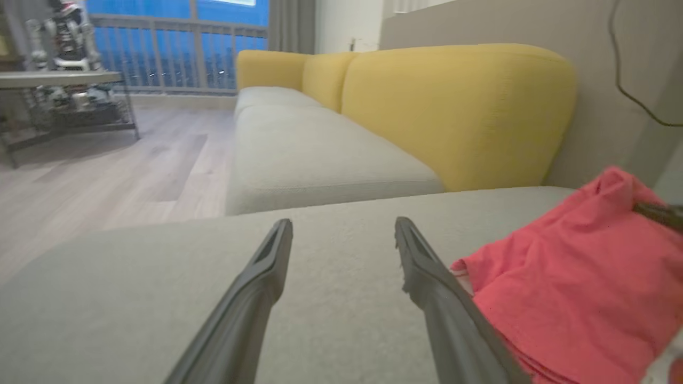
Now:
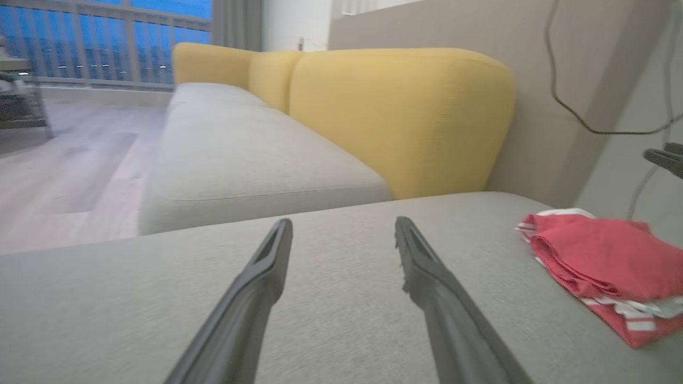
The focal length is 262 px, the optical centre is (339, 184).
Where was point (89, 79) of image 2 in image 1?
[164, 86]
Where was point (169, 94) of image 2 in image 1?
[233, 98]
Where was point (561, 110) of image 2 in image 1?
[627, 102]
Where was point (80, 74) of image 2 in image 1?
[157, 83]
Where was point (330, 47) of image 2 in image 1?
[381, 46]
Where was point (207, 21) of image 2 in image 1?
[264, 28]
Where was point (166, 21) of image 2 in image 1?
[228, 31]
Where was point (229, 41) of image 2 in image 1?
[284, 45]
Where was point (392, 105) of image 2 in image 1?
[446, 102]
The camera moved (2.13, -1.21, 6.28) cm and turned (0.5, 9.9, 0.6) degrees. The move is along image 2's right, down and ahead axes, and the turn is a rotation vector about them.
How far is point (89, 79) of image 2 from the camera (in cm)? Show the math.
In image 1: (164, 86)
Lens distortion: too large to triangulate
Estimated depth: about 250.9 cm
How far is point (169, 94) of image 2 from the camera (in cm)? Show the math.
In image 1: (233, 98)
Lens distortion: small
Without the rotation = (233, 98) rotated by (-0.5, -9.9, -0.6) degrees = (175, 94)
Parallax in x = 175 - 169 = 6 px, too small to triangulate
Estimated depth: about 273.2 cm
